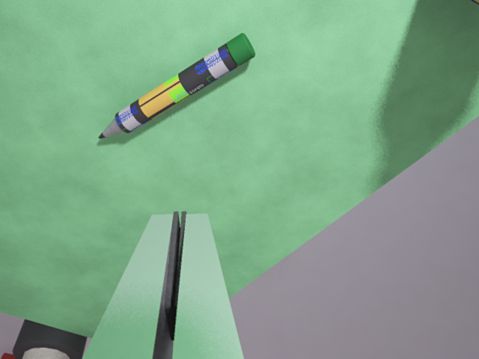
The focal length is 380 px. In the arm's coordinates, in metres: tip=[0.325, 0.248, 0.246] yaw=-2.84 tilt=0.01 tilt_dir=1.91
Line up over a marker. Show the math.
Marker: pixel (182, 85)
Spot straight below the gripper: (196, 22)
Offset right in the image ≈ -0.011 m
Offset up in the image ≈ -0.035 m
Image right, in the arm's axes = (cos(yaw), sin(yaw)) = (cos(-2.84), sin(-2.84)) = (-0.955, -0.297)
Image up, in the arm's axes = (-sin(yaw), cos(yaw)) = (0.297, -0.955)
Move = offset right · image right + offset up · image up = -0.011 · (-0.955, -0.297) + (-0.035) · (0.297, -0.955) = (0.000, 0.037) m
Target = tip + move = (0.325, 0.248) + (0.000, 0.037) = (0.325, 0.285) m
Distance to move = √(0.000² + 0.037²) = 0.037 m
Lined up already (within 0.02 m)? 0.037 ≥ 0.02, so no
